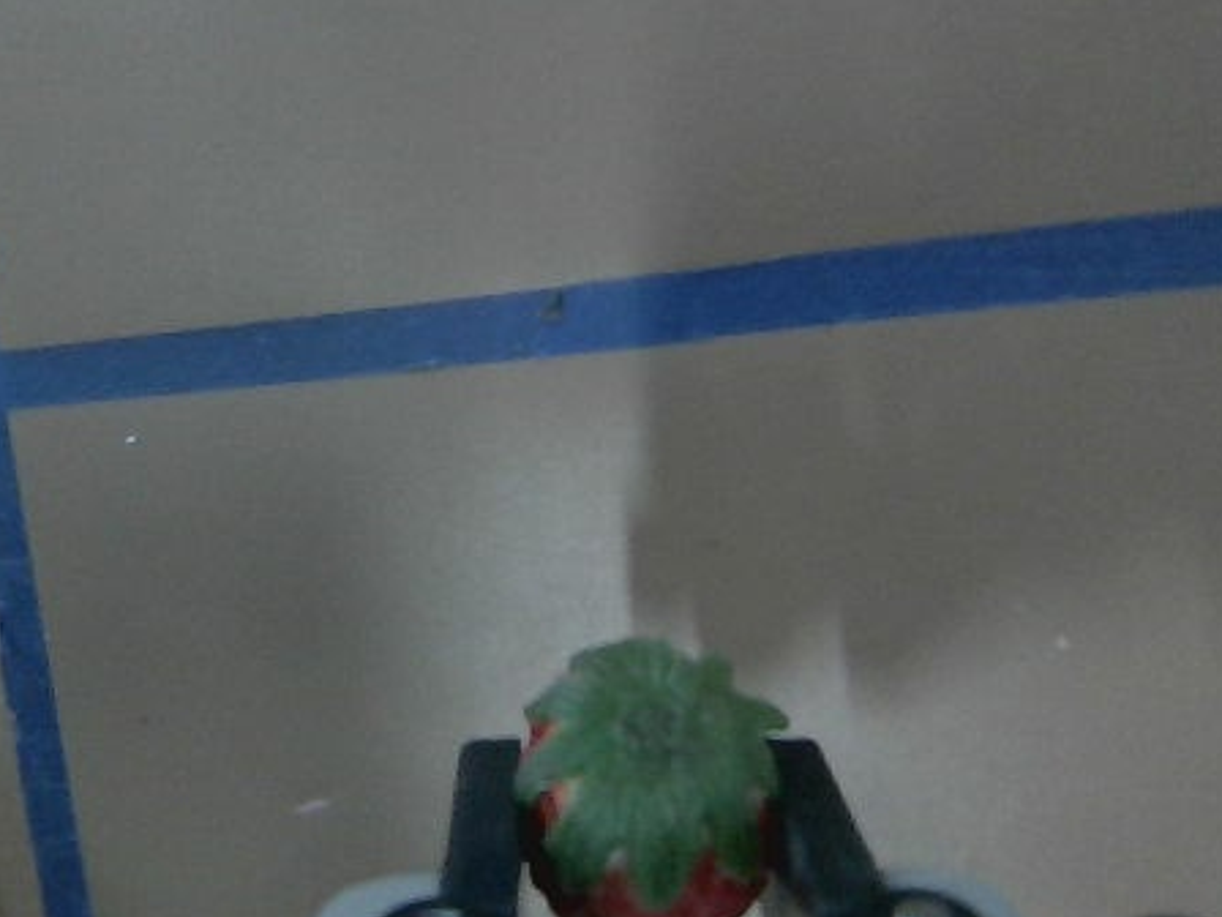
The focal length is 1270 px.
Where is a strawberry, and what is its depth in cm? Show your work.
Location: (645, 776)
Endpoints: (516, 773), (771, 807)
Apparent size = √((771 − 516)² + (807 − 773)²) = 257 px
True size ≈ 2.8 cm
Depth = focal length × true size / apparent size = 1270 × 2.8 / 257 = 13.8 cm
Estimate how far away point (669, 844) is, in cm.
13.3
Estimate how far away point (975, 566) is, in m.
0.168
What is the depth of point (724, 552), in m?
0.177
